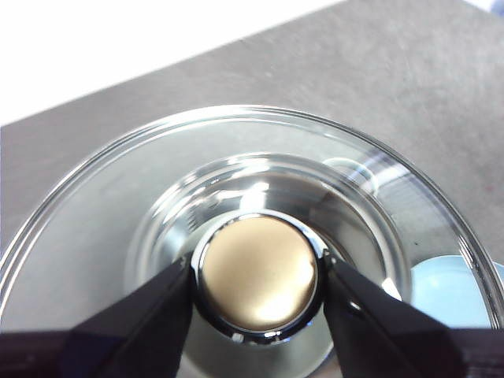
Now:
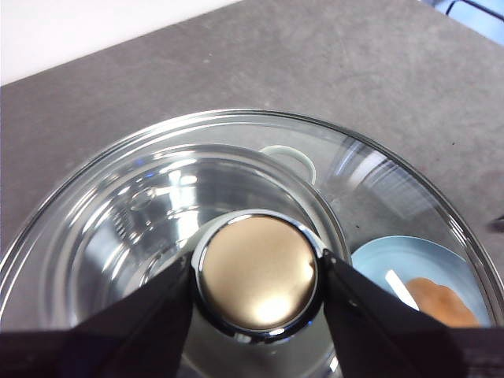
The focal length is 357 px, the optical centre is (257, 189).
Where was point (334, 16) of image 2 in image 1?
[398, 29]
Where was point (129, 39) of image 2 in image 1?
[198, 53]
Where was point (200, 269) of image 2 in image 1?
moved
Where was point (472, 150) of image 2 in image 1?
out of view
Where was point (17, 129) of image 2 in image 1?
[98, 135]
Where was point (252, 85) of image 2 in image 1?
[312, 98]
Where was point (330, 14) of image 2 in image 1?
[393, 27]
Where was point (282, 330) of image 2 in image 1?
moved
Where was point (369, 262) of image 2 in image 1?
[429, 282]
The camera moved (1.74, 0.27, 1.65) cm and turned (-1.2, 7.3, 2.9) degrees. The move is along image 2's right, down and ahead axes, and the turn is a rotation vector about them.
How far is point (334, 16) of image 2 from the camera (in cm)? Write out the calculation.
Same point in image 1: (398, 29)
Lens distortion: small
Without the rotation = (398, 29) rotated by (1.2, -7.3, -2.9) degrees = (341, 21)
Disparity in x = 341 − 334 = 7 px, too small to triangulate
Depth ≈ 77.1 cm
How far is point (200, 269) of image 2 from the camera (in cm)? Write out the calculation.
Same point in image 1: it moved, so can't triangulate
Depth ≈ 11.0 cm
